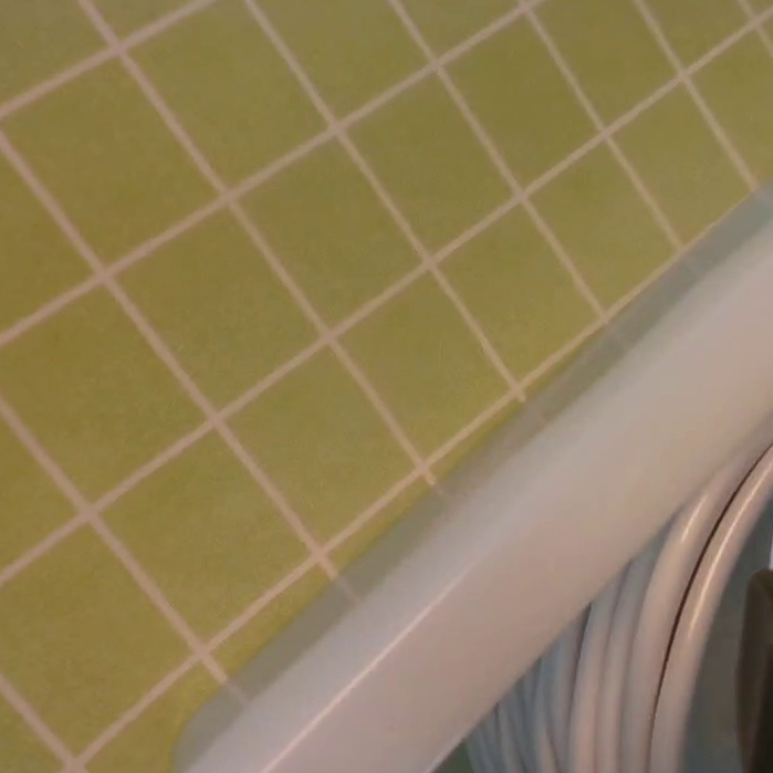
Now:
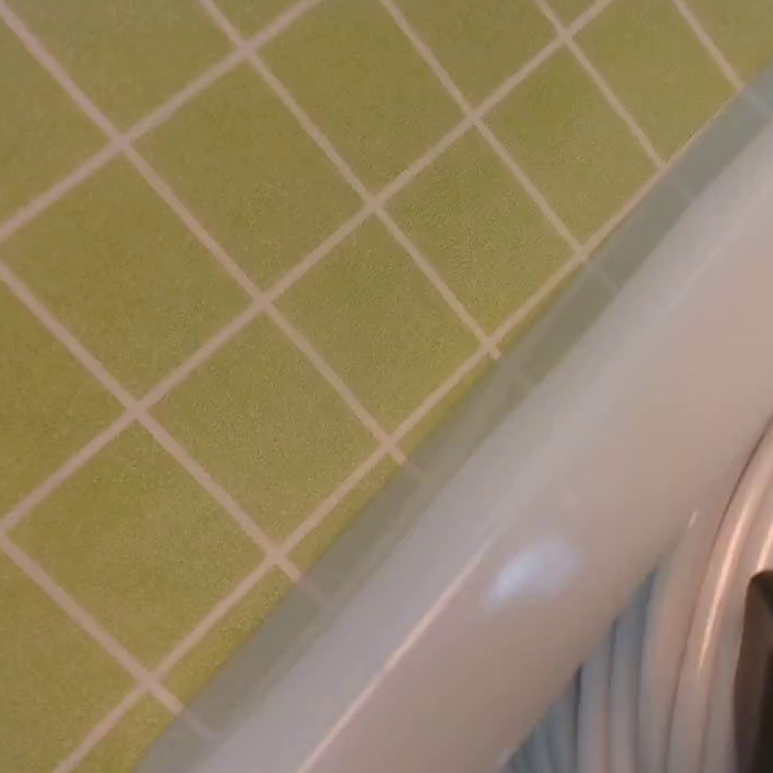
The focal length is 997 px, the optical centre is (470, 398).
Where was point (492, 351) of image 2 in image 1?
[519, 395]
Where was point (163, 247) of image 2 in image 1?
[251, 285]
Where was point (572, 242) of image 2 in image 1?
[596, 307]
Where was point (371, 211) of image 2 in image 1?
[426, 268]
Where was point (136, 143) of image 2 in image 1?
[240, 198]
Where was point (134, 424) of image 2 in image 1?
[212, 431]
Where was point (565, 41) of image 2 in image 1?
[605, 138]
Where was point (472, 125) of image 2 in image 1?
[519, 202]
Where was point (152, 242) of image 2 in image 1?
[242, 281]
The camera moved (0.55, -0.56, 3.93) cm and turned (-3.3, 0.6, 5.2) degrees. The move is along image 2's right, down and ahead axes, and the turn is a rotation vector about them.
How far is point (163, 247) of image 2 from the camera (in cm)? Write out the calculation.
In image 1: (251, 285)
Lens distortion: small
Corrected for the turn = (251, 285) rotated by (3.3, -0.6, -5.2) degrees = (226, 247)
Disparity in x = 226 - 163 = 63 px
Pixels from centre = 226 - 470 = -244 px
Depth = (focal length × move right - pixels from centre × move ahead) / disparity = (997 × 0.55 - (-244) × 3.93) / 63 = (548.35 - (-958.92)) / 63 = 1507.27 / 63 = 23.9 cm
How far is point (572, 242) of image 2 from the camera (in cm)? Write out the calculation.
In image 1: (596, 307)
Lens distortion: small
Corrected for the turn = (596, 307) rotated by (3.3, -0.6, -5.2) degrees = (575, 238)
Disparity in y = 238 - 242 = -4 px, too small to triangulate
Depth ≈ 28.3 cm
